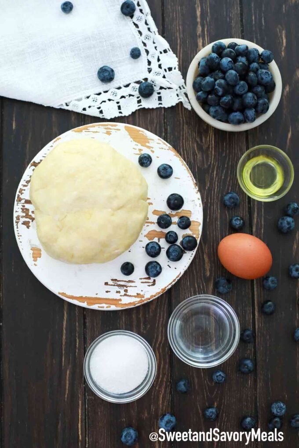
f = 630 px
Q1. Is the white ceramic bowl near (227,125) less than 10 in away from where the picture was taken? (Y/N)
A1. N.

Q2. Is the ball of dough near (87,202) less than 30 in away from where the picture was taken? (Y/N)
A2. Y.

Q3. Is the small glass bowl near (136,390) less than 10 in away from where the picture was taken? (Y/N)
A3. N.

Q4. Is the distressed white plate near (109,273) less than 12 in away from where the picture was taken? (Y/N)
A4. N.

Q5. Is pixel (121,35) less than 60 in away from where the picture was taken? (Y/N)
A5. Y.

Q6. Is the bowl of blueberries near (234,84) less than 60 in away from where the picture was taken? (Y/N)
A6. Y.

